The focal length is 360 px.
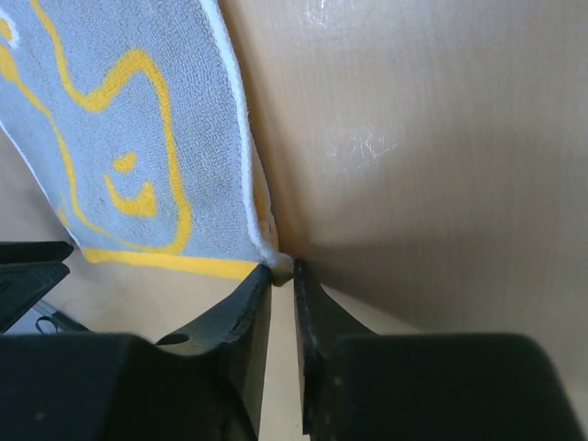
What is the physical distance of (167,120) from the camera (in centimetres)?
14.5

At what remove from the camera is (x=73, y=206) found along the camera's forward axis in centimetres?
24.7

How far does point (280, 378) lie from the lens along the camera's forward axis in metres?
0.215

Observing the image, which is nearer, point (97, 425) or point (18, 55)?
point (97, 425)

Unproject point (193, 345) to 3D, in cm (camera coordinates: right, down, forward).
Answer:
(-1.9, 2.3, 6.7)

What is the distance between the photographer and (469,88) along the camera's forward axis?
3.20 inches

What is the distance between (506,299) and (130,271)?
256 millimetres

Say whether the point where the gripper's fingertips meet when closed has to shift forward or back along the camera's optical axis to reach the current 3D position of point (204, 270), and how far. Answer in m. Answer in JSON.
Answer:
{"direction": "forward", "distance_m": 0.046}

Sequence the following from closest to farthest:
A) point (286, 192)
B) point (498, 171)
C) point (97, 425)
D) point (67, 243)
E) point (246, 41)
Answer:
1. point (97, 425)
2. point (498, 171)
3. point (246, 41)
4. point (286, 192)
5. point (67, 243)

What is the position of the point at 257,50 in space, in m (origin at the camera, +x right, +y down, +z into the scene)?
(-0.011, -0.052, 0.109)

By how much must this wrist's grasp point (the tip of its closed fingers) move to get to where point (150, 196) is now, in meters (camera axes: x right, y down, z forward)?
(-0.067, -0.033, 0.031)

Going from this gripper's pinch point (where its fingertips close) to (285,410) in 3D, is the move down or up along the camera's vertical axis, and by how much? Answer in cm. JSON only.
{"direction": "down", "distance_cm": 10.2}

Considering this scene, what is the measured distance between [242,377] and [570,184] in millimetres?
82

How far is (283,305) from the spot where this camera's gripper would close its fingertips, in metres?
0.031

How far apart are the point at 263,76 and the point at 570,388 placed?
0.130 m

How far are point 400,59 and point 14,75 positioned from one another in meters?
0.222

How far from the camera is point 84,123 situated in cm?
18.4

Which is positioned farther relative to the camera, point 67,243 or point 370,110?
point 67,243

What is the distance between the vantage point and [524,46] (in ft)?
0.236

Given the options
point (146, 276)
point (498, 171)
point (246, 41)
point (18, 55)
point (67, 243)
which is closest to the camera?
point (498, 171)

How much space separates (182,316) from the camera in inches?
10.18

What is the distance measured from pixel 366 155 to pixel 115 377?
0.291 feet

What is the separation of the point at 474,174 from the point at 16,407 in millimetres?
95

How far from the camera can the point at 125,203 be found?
0.200 m

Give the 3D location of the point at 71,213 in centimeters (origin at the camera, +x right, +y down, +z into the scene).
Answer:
(-16.0, -0.7, 25.6)

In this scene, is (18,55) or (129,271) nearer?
(18,55)

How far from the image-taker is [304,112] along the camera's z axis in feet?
0.363
